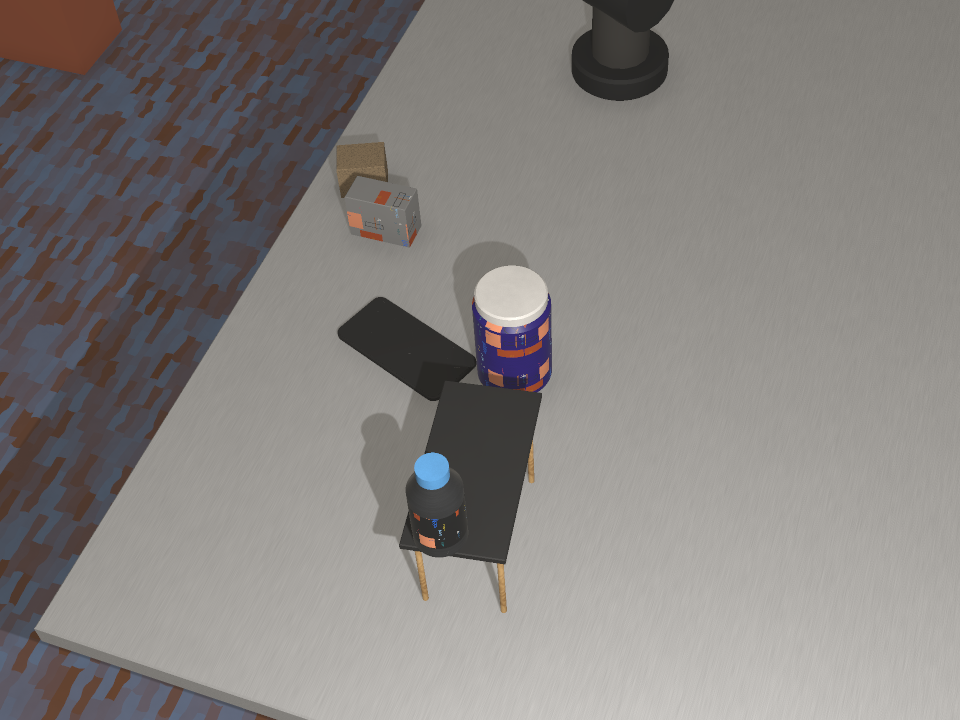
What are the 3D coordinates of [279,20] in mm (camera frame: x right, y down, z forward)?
(-455, -770, 3066)

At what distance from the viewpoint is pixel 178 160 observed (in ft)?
9.132

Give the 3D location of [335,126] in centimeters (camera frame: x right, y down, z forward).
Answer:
(-30.2, -48.8, 282.6)

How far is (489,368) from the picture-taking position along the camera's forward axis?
4.836ft

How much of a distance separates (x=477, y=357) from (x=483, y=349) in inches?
1.35

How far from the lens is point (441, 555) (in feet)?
4.034

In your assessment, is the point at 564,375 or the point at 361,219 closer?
the point at 564,375

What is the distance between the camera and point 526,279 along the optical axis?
143.5cm

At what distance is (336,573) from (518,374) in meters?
0.290

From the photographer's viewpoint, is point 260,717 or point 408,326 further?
point 260,717

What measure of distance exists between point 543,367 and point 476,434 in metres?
0.190

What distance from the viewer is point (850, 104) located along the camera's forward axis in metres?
1.790

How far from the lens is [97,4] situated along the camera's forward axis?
295.3cm

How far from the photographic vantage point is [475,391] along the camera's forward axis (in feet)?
4.434

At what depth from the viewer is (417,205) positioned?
1.653 metres

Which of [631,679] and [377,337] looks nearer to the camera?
[631,679]

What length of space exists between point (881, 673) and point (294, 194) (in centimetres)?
172.7
